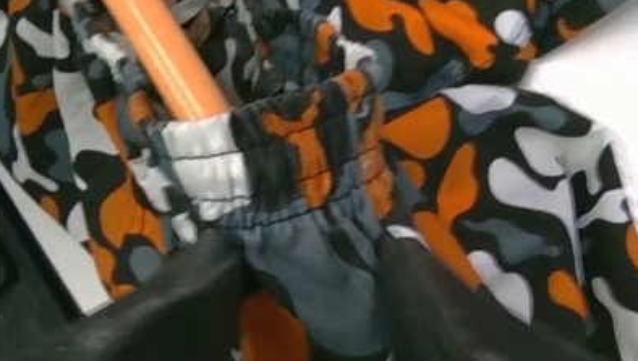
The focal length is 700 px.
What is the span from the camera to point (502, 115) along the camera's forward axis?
0.895 ft

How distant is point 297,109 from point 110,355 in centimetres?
7.2

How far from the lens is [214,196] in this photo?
0.454ft

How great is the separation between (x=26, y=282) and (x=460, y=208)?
0.238 metres

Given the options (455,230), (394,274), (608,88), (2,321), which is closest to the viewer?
(394,274)

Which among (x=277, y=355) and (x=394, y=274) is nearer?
(x=394, y=274)

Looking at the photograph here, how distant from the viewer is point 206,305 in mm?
105

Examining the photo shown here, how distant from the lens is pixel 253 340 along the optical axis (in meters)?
0.143

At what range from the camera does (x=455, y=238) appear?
257 millimetres

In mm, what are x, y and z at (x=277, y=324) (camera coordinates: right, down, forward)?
(-8, 29, 140)

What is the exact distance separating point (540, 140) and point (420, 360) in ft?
0.673

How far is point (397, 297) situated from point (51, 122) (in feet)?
0.859

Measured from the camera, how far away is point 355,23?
0.939ft

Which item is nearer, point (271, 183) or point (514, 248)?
point (271, 183)

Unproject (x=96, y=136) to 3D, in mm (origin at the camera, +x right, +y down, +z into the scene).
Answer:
(-102, -20, 320)

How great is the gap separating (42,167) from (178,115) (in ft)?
0.720

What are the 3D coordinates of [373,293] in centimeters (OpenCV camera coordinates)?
(1.1, 2.2, 13.9)

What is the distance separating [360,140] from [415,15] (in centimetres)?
15.5

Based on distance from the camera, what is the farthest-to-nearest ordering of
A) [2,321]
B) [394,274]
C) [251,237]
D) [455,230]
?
[2,321], [455,230], [251,237], [394,274]

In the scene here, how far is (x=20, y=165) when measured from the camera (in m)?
0.347

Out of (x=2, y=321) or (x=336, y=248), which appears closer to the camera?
(x=336, y=248)

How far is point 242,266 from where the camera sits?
13.6 cm

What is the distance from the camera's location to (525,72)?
0.304m
